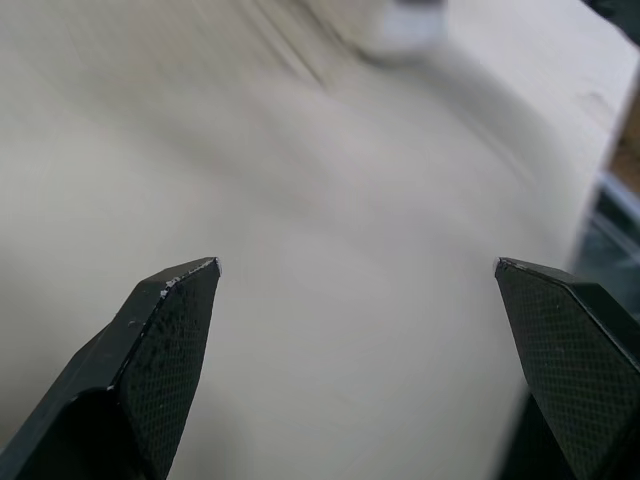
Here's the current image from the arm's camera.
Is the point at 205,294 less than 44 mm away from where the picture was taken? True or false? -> False
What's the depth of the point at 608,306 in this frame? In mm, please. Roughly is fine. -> Roughly 68 mm
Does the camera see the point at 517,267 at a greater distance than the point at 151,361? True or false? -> True
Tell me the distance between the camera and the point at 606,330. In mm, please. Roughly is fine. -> Roughly 63 mm
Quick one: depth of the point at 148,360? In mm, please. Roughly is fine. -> Roughly 63 mm
